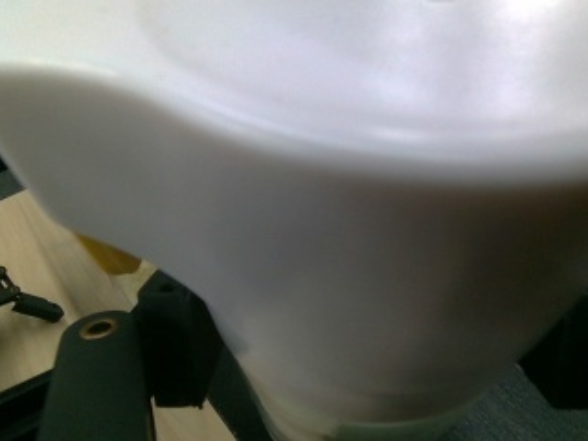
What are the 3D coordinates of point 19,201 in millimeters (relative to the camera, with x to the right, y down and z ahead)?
(-326, -23, 494)

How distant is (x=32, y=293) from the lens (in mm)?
409

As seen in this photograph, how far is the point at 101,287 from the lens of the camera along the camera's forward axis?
0.407m

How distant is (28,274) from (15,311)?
0.066 metres

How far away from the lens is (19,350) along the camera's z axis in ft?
1.211

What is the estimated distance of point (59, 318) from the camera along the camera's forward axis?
0.382 meters

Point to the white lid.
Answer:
(346, 173)

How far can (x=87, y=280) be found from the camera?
41.5cm

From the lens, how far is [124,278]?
41.4 cm

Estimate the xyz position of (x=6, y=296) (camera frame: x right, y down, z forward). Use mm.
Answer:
(-247, 66, 357)

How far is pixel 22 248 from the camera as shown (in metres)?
0.445

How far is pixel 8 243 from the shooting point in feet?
1.480
